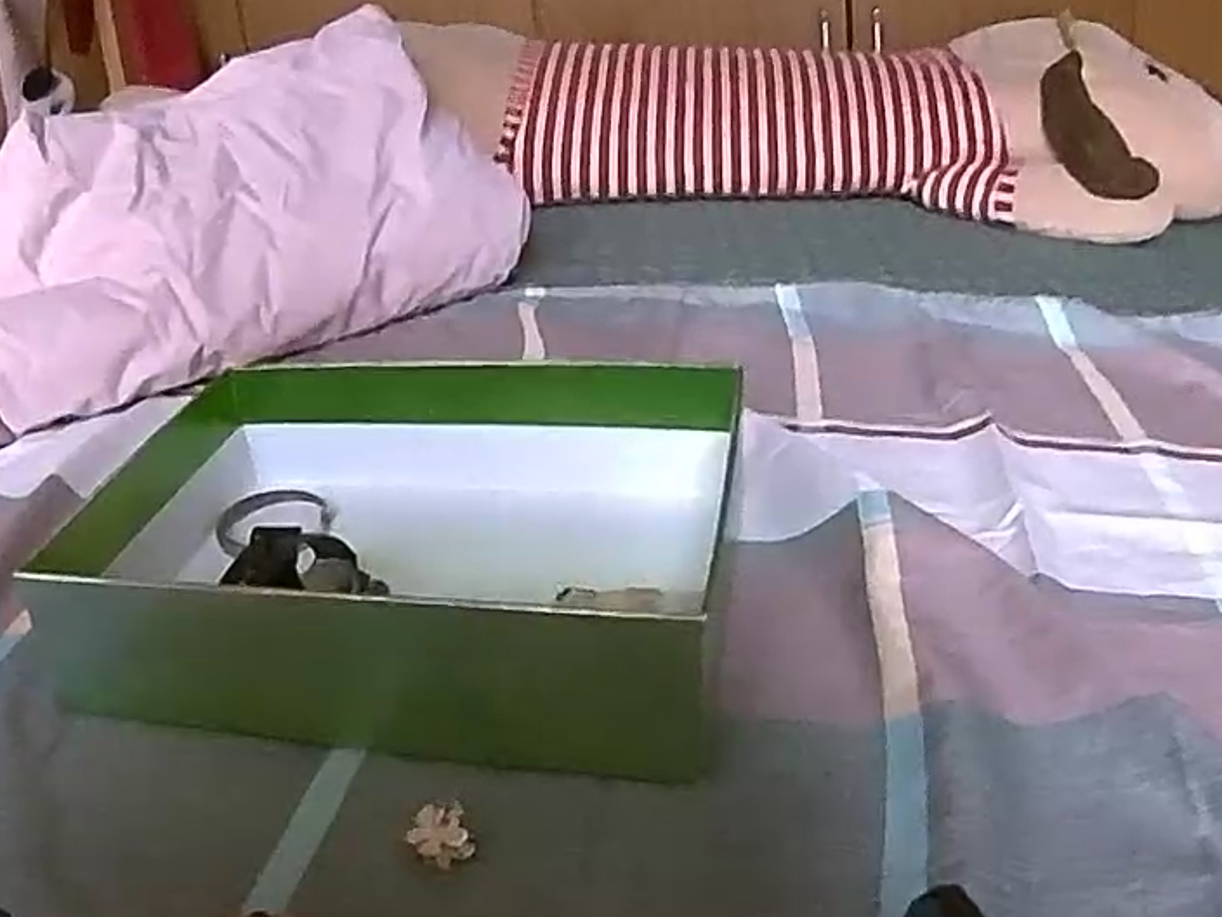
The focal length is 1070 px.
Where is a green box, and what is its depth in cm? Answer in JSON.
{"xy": [486, 478], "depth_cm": 54.7}
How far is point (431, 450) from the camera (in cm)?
54.8
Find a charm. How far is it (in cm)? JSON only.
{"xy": [440, 837], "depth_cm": 35.0}
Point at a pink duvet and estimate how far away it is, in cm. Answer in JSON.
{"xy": [294, 204], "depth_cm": 73.5}
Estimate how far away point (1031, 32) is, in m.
0.900
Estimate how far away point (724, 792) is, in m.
0.361
